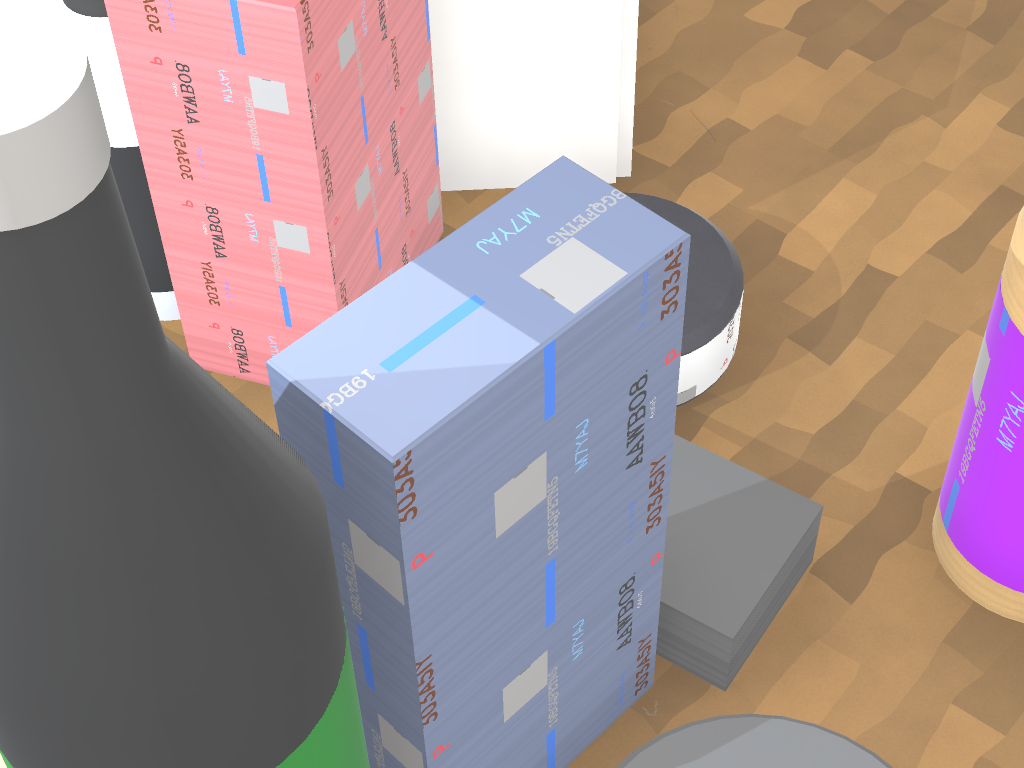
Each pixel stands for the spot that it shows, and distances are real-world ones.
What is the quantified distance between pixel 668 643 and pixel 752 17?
1.093ft

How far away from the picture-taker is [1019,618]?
529 millimetres

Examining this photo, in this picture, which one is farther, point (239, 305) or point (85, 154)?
point (239, 305)

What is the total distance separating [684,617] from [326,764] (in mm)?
173

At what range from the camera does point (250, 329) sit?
580mm

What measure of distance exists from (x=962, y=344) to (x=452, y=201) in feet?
0.67

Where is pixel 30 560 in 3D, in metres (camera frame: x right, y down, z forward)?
(-0.082, 0.030, 0.288)

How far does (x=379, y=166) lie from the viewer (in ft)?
1.85

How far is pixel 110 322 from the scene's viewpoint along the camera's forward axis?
265mm

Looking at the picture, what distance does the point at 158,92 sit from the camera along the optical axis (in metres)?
0.51

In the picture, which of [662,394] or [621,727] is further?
[621,727]

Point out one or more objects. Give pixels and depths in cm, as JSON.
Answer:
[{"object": "box", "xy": [500, 473], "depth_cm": 36.9}]

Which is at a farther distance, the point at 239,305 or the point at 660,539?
the point at 239,305

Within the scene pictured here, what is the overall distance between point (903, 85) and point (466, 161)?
0.19 m

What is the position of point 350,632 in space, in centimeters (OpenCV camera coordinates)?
(-3.9, 6.0, 41.0)

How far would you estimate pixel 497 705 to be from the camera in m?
0.44

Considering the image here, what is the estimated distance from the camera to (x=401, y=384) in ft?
1.14

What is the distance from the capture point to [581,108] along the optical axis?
0.64 metres
